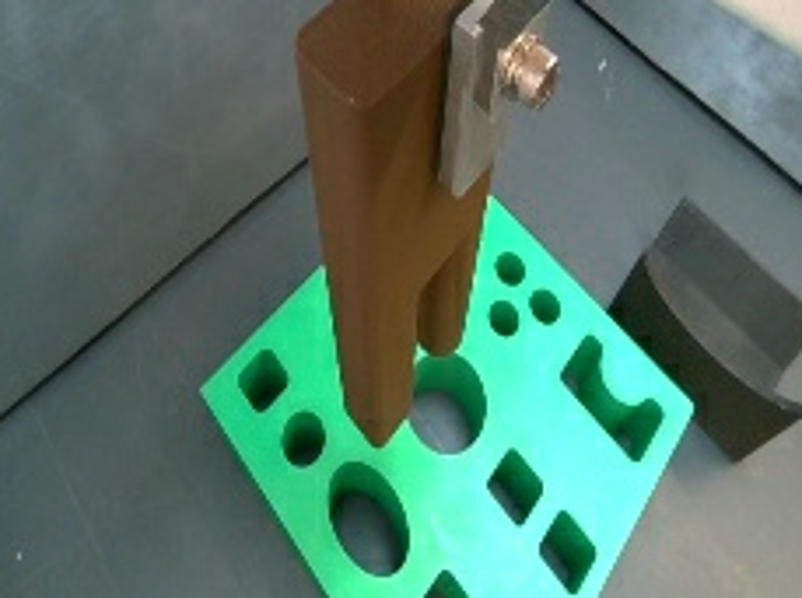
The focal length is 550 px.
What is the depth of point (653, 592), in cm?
35.8
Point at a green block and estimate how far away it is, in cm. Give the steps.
Position in the image: (302, 407)
Opposite edges: (319, 583), (602, 312)
Span in pixels = sqrt((602 - 319)**2 + (583 - 312)**2) = 392 px
Real span ~ 23.2 cm
Distance = focal length * real span / span in pixels = 550 * 23.2 / 392 = 32.6 cm
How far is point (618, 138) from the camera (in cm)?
53.3
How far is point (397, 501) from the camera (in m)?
0.33
